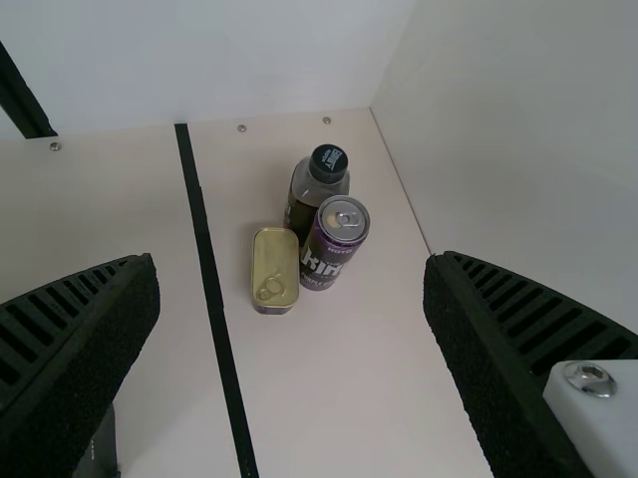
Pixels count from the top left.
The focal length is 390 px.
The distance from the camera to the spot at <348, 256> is 41.5 centimetres.
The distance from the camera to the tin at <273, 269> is 47.1 centimetres.
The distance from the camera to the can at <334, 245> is 39.4 centimetres.
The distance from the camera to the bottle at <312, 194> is 43.0 centimetres.
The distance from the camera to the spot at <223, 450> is 42.0 centimetres.
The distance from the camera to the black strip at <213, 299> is 48.8 centimetres.
